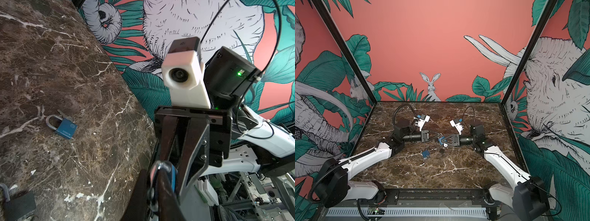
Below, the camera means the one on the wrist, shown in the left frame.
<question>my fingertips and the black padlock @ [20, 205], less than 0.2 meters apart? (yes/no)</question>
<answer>no</answer>
